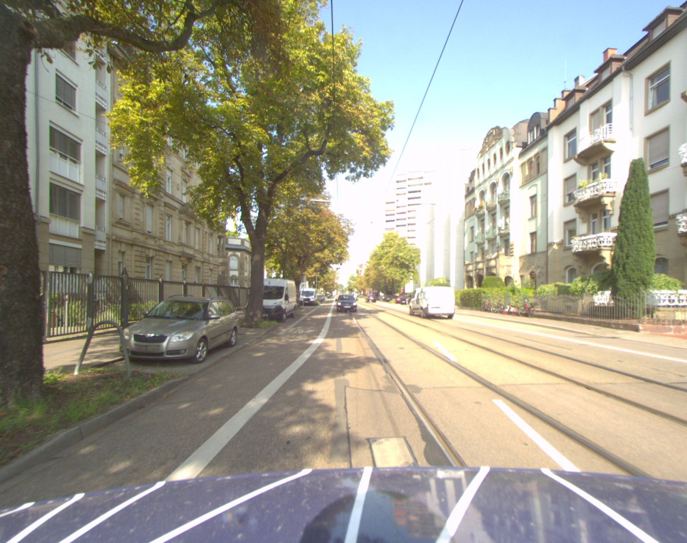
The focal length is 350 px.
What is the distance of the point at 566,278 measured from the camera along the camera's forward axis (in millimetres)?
26491

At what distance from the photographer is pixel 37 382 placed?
4.55 meters

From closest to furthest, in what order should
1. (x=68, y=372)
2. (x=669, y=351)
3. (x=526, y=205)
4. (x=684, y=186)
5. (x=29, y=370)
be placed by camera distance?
(x=29, y=370) < (x=68, y=372) < (x=669, y=351) < (x=684, y=186) < (x=526, y=205)

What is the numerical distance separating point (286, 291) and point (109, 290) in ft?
27.8

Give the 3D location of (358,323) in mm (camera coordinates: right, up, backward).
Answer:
(891, -2800, -18280)

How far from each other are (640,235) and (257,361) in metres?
16.2

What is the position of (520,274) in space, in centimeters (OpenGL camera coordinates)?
(1776, -30, -3316)

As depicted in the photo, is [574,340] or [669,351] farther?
[574,340]

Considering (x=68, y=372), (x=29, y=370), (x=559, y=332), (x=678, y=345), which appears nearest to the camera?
(x=29, y=370)

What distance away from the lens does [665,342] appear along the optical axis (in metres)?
11.2

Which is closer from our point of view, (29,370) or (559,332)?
(29,370)

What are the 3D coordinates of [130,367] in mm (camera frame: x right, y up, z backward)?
(-4690, -2143, -7933)

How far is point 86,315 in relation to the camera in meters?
11.6

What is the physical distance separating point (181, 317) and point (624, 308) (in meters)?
17.3

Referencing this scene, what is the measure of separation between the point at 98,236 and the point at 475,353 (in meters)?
22.0

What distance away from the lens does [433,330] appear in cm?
1484

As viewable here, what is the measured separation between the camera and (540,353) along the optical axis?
9.14 m

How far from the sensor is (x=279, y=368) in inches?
312

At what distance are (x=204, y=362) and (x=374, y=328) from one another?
28.4 ft

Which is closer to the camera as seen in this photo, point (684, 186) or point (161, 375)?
point (161, 375)

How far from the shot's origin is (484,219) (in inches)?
1654

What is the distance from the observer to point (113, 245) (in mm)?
22685

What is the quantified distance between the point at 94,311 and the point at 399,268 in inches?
2110
